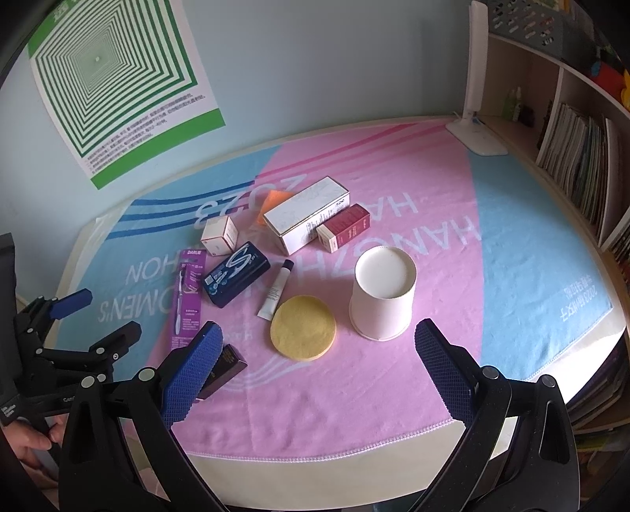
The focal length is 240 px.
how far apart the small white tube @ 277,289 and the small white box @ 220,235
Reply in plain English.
About 11.5 centimeters.
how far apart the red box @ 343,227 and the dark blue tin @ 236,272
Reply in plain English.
About 15.0 centimeters apart.
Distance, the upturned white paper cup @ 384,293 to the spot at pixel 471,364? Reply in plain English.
It's about 11.6 centimeters.
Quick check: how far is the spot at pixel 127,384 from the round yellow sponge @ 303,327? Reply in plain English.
21.2 centimeters
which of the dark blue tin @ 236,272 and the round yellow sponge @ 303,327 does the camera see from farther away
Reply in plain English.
The dark blue tin is the farther one.
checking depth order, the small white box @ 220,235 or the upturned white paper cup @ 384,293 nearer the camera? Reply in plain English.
The upturned white paper cup is closest.
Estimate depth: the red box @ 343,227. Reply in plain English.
30.3 centimeters or so.
